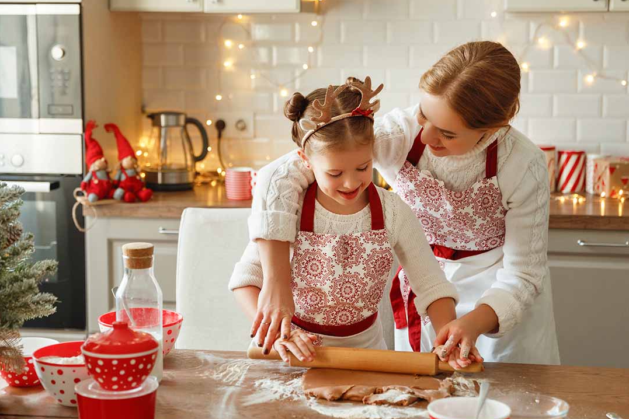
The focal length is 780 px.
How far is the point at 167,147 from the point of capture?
11.1 ft

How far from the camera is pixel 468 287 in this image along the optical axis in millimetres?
1983

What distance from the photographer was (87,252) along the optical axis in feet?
9.85

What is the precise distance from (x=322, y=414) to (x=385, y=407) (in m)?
0.11

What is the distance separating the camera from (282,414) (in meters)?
1.26

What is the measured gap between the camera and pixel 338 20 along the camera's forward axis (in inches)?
133

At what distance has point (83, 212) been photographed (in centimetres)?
299

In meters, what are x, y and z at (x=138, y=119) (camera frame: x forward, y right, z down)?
(3.55, -0.80, -0.41)

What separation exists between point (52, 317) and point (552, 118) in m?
2.22

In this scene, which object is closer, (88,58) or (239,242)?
(239,242)

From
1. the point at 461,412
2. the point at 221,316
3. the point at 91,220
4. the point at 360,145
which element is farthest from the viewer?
the point at 91,220

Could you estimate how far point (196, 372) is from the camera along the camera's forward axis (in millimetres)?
1462

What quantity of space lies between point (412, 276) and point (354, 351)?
0.31 meters

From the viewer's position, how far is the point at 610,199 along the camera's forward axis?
3.08 meters

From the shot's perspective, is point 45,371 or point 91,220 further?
point 91,220

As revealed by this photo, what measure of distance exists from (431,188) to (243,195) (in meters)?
1.36

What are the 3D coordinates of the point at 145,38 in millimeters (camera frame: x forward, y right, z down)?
(3520, -761, -772)

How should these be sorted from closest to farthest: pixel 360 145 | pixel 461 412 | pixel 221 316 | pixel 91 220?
pixel 461 412
pixel 360 145
pixel 221 316
pixel 91 220

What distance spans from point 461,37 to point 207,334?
192cm

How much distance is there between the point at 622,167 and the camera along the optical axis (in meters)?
3.08

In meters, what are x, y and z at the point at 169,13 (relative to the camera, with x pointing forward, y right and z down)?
(3.48, -0.65, -0.87)

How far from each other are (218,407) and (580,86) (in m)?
2.53

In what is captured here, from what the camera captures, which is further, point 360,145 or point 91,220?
point 91,220
